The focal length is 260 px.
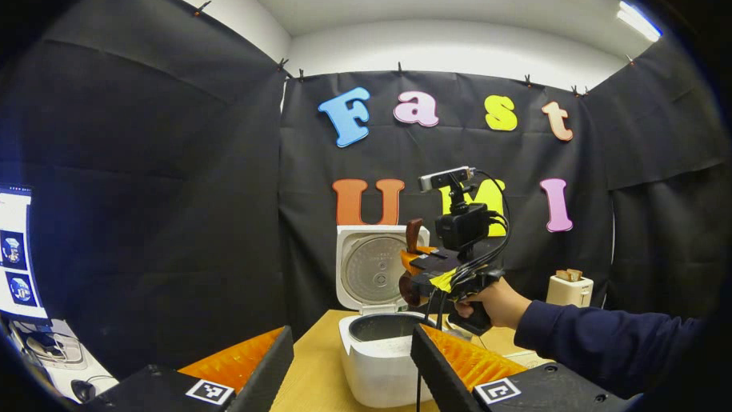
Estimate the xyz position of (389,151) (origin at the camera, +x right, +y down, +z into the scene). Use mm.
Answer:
(112, -299, 1204)

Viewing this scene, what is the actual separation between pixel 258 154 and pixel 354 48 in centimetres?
144.9

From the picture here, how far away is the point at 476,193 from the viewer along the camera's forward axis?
44.36 inches

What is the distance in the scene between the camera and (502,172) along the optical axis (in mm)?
1104

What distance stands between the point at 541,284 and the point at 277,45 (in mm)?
2657

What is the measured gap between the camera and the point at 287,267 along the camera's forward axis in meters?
1.117

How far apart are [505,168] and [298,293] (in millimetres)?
1202

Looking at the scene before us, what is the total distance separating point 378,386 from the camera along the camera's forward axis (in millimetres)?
339

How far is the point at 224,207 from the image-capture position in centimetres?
85.7

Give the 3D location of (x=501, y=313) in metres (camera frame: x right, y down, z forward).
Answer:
(0.216, 0.189, 0.329)

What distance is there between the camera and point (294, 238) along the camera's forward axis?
1137 millimetres

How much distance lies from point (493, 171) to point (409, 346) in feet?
3.372

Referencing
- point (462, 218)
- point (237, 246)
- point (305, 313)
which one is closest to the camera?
point (462, 218)

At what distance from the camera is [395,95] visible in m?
1.234

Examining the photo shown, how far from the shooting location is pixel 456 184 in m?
0.428

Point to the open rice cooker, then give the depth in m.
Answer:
[379, 362], 0.339 m

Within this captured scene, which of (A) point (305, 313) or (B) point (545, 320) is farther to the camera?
(A) point (305, 313)

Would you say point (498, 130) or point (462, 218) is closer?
point (462, 218)
